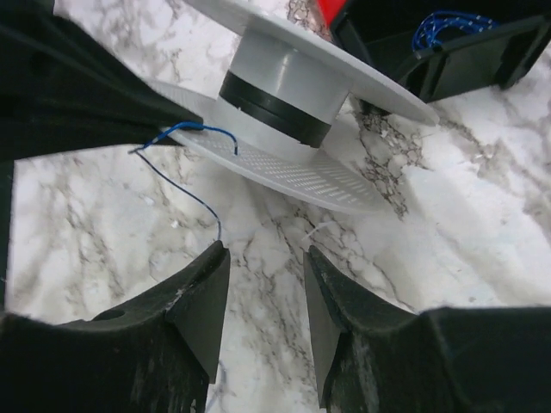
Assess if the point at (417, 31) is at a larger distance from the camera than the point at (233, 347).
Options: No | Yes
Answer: Yes
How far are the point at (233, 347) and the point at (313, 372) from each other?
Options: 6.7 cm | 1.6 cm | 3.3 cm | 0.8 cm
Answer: 6.7 cm
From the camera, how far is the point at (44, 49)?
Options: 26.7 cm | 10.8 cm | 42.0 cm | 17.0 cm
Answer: 10.8 cm
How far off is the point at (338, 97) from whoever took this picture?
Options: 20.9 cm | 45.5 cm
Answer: 20.9 cm
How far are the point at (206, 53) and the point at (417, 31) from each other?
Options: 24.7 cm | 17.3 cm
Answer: 24.7 cm
